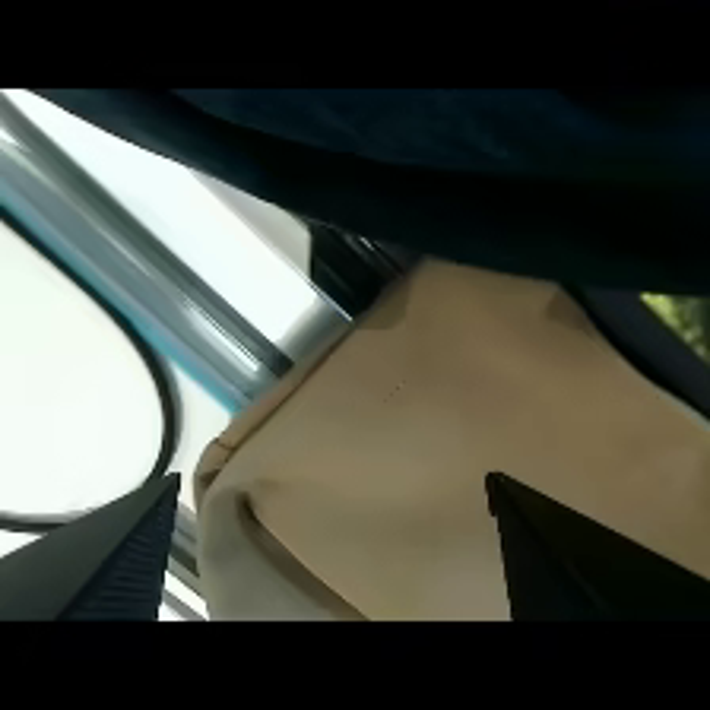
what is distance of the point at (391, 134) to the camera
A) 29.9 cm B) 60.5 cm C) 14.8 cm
C) 14.8 cm

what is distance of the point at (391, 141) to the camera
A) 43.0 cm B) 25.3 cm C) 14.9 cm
C) 14.9 cm

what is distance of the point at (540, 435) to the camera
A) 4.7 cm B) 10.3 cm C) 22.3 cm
C) 22.3 cm

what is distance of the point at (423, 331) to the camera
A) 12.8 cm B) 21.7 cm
B) 21.7 cm

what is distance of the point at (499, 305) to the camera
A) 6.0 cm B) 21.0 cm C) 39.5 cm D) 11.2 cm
B) 21.0 cm

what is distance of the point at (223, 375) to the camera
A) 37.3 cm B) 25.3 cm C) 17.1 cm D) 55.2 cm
B) 25.3 cm

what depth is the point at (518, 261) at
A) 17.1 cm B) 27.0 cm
A) 17.1 cm

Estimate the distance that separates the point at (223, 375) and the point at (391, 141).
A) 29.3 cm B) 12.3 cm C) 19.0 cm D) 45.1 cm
B) 12.3 cm

